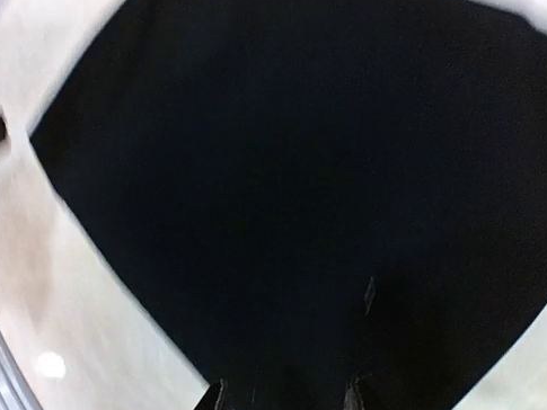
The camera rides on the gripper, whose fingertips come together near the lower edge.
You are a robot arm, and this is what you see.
Question: I'd like to know the vertical offset, gripper frame, from my fingers' line to the black cloth at (296,128). (in cm)
Answer: 3.9 centimeters up

Question: How far must the arm move sideways so the gripper is aligned with the black cloth at (296,128)? (in cm)
Answer: 0.6 centimeters to the right

Question: Forward distance along the approach axis, fingertips to the black cloth at (296,128)? (in cm)
Answer: 13.1 centimeters

